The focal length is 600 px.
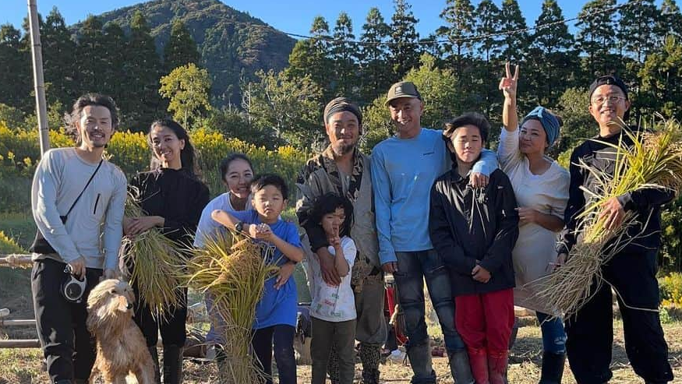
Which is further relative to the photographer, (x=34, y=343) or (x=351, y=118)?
(x=34, y=343)

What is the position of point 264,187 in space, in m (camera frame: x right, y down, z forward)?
(-0.43, -0.03, 3.40)

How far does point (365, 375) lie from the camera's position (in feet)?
12.3

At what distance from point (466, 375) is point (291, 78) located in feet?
114

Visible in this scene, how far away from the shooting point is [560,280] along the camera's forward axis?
324 centimetres

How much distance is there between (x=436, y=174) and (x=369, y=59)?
35731mm

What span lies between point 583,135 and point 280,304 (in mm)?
23004

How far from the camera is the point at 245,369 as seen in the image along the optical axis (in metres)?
3.35

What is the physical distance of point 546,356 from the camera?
3.78m

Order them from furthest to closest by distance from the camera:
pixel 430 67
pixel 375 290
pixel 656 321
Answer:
pixel 430 67 → pixel 375 290 → pixel 656 321

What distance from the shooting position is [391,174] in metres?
3.71

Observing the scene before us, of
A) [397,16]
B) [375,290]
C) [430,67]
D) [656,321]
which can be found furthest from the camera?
[397,16]

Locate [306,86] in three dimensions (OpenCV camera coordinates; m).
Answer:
(-2.00, -6.21, 35.07)

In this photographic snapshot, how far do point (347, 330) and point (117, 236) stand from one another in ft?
4.66

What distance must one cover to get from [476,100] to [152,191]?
30.0m

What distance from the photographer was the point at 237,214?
11.5 ft

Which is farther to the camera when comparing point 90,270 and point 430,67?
point 430,67

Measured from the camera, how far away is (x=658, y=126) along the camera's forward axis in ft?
10.6

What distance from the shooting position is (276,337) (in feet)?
11.3

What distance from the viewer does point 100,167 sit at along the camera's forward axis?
341 centimetres

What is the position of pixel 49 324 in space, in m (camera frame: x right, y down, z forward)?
(-1.53, 0.70, 3.21)

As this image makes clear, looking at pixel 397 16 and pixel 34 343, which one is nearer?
pixel 34 343

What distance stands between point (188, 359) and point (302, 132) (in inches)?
1014
